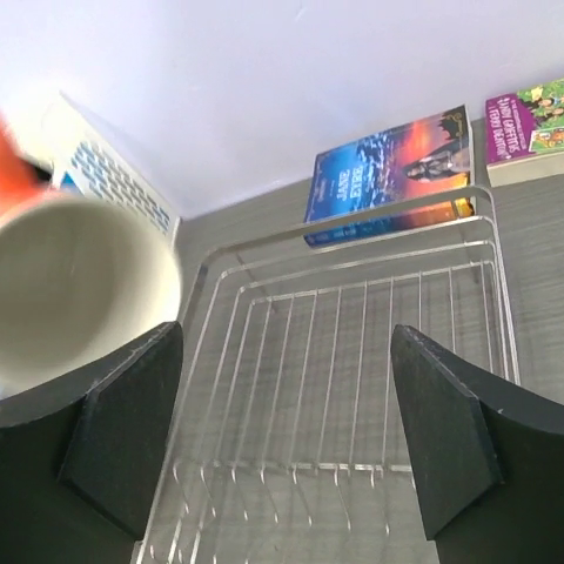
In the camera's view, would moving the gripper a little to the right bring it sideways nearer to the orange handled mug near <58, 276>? no
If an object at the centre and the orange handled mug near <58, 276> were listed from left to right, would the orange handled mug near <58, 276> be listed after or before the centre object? before
